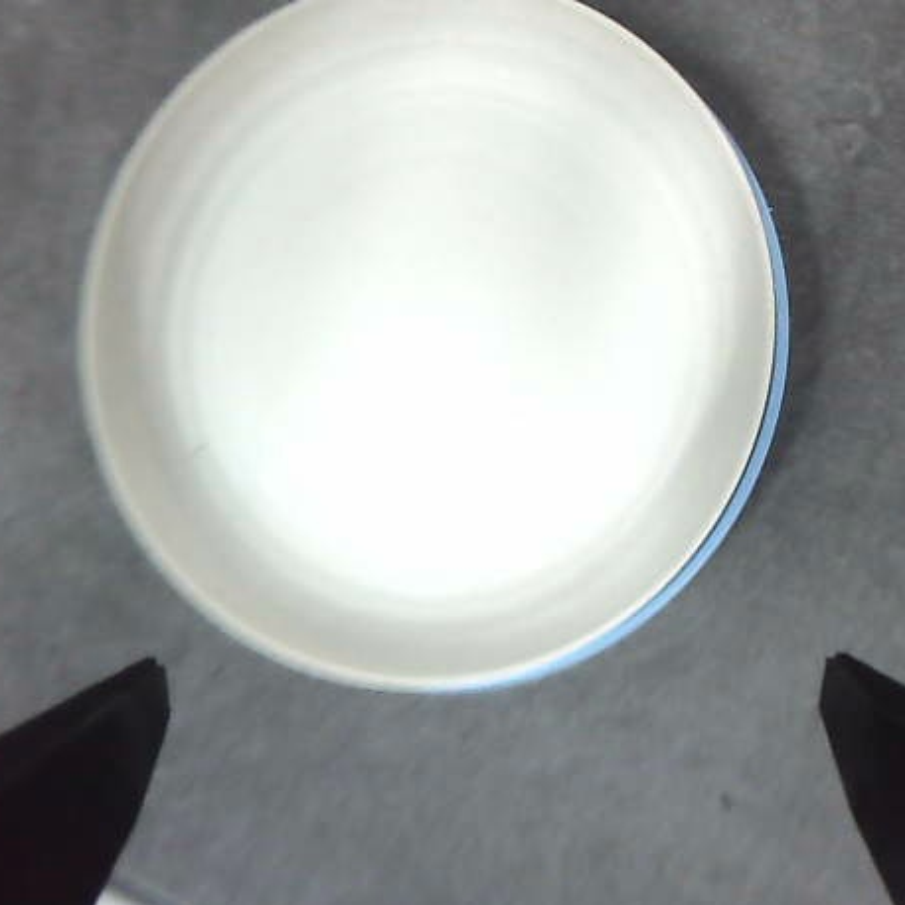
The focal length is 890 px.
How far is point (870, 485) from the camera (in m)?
0.252
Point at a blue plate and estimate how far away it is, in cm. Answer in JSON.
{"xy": [773, 297], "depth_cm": 23.9}
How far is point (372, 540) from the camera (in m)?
0.289
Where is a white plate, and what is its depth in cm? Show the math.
Position in the image: (429, 327)
Edge pixels: (78, 345), (787, 345)
Apparent size = 787 - 78 = 709 px
Actual size: about 22.3 cm
Distance from the camera = focal length * actual size / apparent size = 890 * 22.3 / 709 = 28.0 cm
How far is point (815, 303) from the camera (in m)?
0.258
